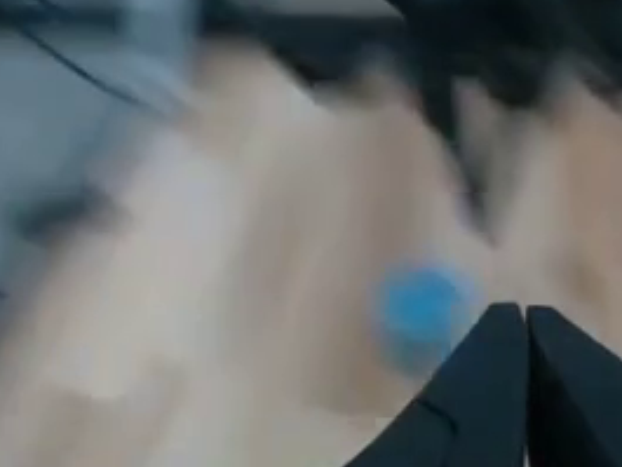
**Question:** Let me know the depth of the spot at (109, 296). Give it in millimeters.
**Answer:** 478 millimeters

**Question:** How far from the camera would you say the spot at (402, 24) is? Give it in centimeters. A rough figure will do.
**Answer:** 35 centimeters

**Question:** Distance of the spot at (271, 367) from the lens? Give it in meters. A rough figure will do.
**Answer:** 0.42 meters

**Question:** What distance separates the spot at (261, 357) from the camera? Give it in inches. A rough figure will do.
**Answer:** 17 inches

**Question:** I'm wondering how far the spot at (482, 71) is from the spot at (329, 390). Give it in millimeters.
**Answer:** 182 millimeters

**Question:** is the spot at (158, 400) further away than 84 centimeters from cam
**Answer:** no

